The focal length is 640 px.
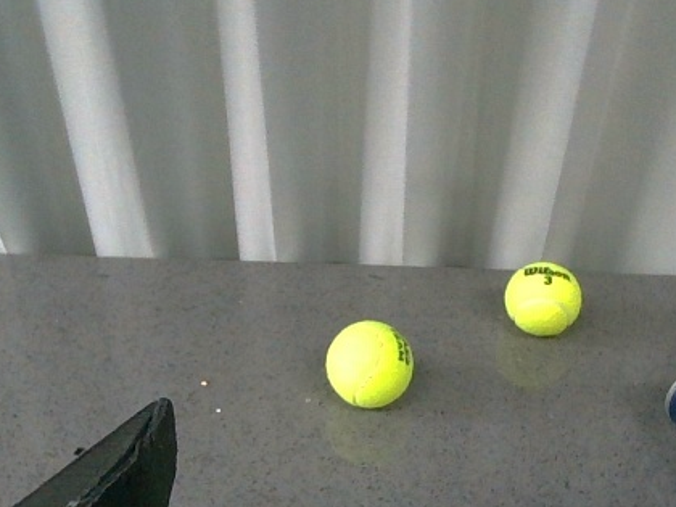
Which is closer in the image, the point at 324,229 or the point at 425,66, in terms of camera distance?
the point at 425,66

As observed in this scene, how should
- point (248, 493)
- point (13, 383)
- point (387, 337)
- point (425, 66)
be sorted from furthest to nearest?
point (425, 66) > point (13, 383) > point (387, 337) > point (248, 493)

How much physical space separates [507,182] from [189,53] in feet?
1.12

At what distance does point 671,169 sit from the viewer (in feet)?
2.13

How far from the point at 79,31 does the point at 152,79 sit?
76 millimetres

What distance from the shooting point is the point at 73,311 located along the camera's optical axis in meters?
0.61

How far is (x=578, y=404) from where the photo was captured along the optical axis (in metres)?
0.51

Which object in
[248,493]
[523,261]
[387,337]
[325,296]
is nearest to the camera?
[248,493]

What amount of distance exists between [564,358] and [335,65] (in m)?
0.35

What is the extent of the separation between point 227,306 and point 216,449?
191 mm

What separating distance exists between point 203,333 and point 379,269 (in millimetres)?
210

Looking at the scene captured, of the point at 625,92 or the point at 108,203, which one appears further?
the point at 108,203

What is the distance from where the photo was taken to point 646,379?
540 mm

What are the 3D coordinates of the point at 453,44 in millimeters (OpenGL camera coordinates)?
(107, 193, -599)

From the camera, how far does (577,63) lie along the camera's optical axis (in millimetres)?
592

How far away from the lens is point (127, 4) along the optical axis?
59.5cm

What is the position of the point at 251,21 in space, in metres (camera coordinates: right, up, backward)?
(-0.074, 0.201, -0.576)

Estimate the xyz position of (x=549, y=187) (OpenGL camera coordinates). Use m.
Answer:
(0.217, 0.067, -0.652)

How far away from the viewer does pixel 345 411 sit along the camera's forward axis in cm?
49.7

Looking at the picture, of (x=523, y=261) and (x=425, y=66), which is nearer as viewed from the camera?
(x=425, y=66)

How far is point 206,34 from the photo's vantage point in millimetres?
615

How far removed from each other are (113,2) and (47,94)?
127 millimetres

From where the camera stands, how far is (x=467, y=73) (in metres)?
0.62
